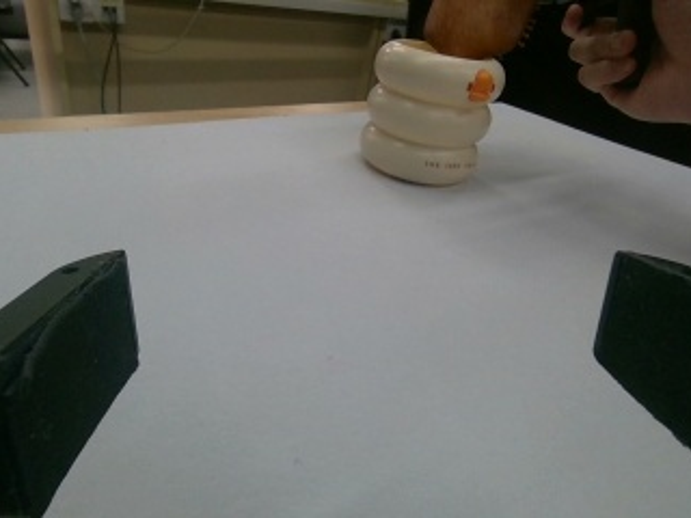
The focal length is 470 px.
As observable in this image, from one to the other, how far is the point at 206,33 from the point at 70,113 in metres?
0.508

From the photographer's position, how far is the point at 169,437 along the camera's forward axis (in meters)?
0.160

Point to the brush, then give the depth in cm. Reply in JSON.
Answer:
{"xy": [473, 24], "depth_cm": 36.0}

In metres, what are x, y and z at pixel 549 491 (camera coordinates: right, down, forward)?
(0.072, 0.082, 0.170)

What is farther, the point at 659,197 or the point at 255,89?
the point at 255,89

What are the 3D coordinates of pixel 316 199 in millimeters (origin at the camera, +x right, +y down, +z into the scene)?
(-22, -43, 341)

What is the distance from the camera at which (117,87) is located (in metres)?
1.427

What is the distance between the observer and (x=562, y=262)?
1.056ft

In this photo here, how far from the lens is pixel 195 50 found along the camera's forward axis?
1531 millimetres

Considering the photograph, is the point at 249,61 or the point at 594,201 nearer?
the point at 594,201

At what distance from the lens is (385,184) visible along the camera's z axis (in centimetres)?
38.5

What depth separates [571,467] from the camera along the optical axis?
0.181 m

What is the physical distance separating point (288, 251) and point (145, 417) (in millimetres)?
131

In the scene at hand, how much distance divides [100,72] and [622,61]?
4.822ft

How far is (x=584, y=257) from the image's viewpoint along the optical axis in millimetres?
331

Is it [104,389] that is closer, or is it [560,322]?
[104,389]

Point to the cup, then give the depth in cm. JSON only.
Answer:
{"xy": [432, 111], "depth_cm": 36.1}

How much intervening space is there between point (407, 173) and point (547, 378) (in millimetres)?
212

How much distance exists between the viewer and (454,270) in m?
0.289
